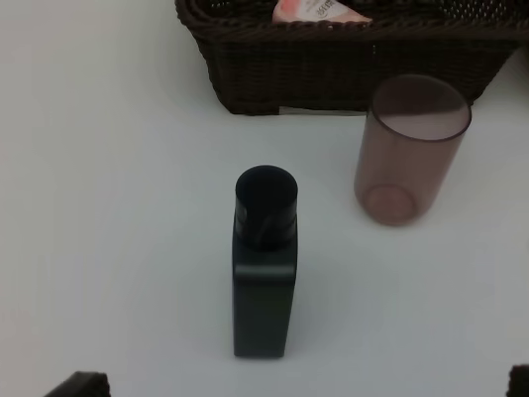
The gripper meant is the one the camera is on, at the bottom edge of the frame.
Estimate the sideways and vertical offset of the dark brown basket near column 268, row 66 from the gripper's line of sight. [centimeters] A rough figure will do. Left 2 cm; up 2 cm.
